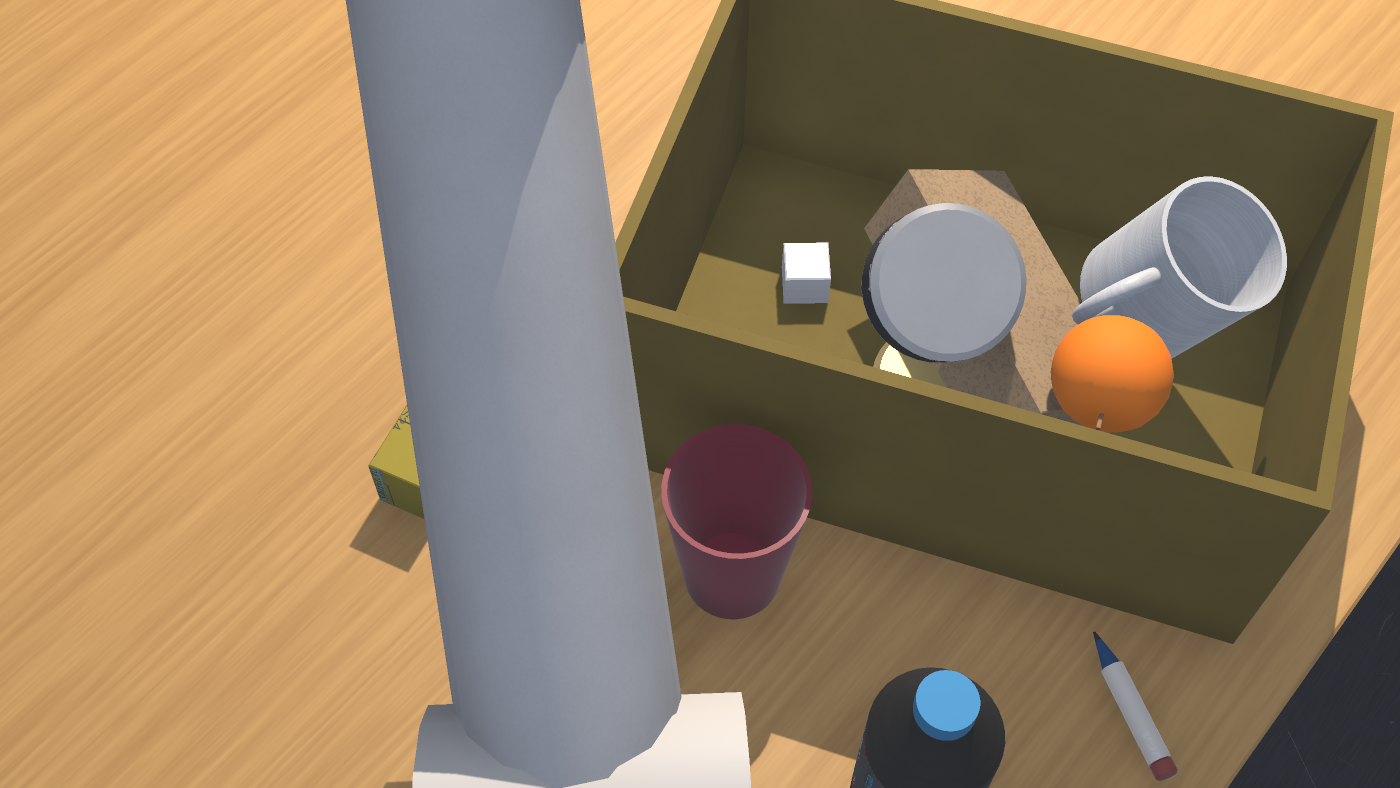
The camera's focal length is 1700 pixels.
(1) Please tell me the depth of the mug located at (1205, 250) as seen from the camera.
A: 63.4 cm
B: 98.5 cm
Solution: B: 98.5 cm
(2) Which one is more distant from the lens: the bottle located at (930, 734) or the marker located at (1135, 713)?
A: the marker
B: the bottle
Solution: A: the marker
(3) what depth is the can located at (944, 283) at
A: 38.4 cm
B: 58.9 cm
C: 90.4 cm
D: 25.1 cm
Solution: C: 90.4 cm
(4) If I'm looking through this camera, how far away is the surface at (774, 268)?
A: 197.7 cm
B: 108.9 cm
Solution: B: 108.9 cm
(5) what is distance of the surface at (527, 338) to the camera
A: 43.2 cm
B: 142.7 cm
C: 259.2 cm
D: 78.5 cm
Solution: A: 43.2 cm
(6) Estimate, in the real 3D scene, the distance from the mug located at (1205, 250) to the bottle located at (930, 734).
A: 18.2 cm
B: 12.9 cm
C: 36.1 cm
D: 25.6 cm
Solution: C: 36.1 cm
